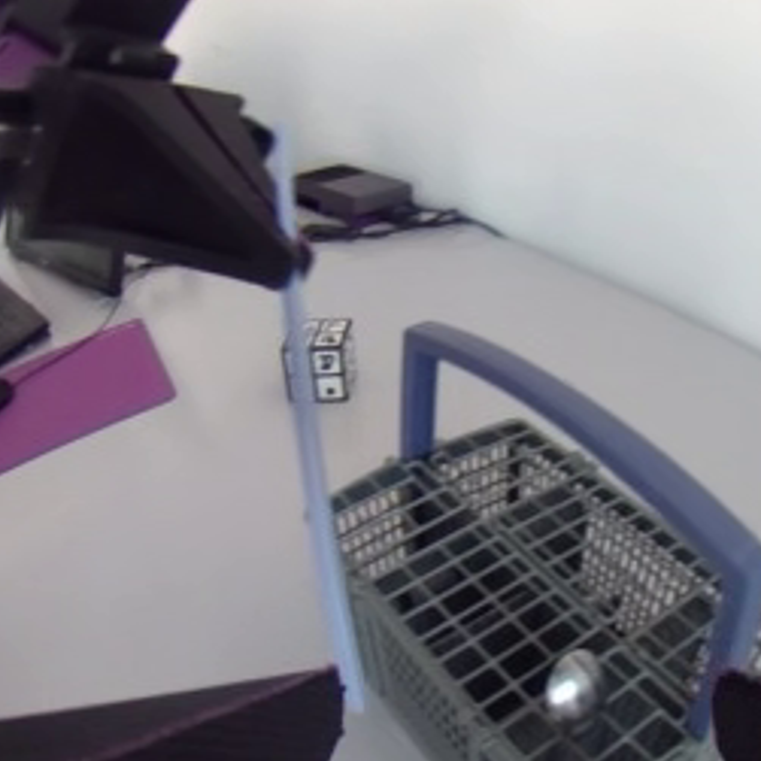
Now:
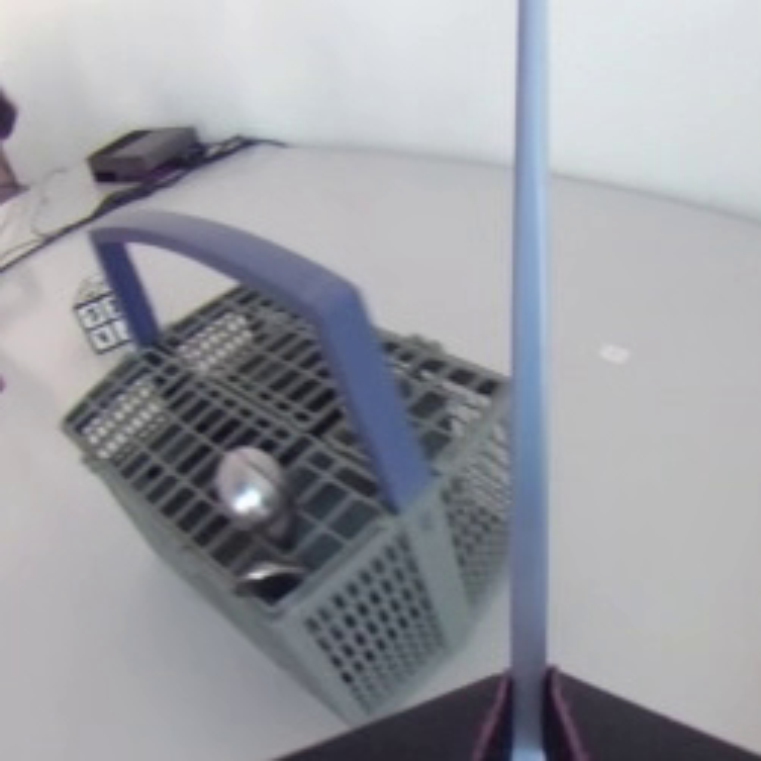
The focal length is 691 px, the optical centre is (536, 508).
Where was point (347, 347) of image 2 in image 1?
[747, 610]
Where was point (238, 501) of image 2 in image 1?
[554, 693]
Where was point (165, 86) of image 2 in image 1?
[388, 131]
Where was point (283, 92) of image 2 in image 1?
[514, 184]
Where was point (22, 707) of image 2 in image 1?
out of view
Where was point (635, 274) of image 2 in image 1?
out of view
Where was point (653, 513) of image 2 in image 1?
out of view
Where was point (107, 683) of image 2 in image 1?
out of view
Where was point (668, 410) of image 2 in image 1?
out of view
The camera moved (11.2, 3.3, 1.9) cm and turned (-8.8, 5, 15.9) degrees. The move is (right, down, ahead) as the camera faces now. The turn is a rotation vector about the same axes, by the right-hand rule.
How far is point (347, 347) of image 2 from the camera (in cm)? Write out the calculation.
Same point in image 1: (747, 610)
Lens distortion: too large to triangulate
Depth by eye ≈ 20.7 cm
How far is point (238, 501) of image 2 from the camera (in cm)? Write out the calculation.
Same point in image 1: (554, 693)
Lens distortion: too large to triangulate
Depth by eye ≈ 24.3 cm
